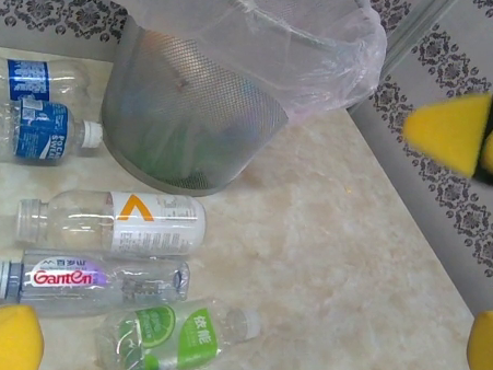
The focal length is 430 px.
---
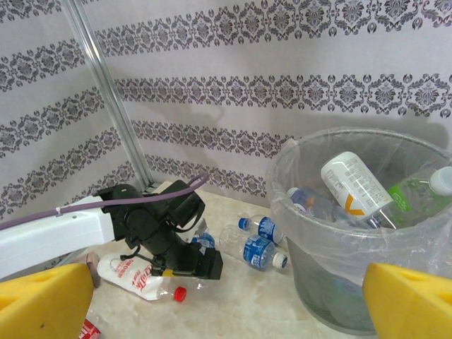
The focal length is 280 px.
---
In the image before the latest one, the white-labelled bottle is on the left.
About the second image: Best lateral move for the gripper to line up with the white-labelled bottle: right.
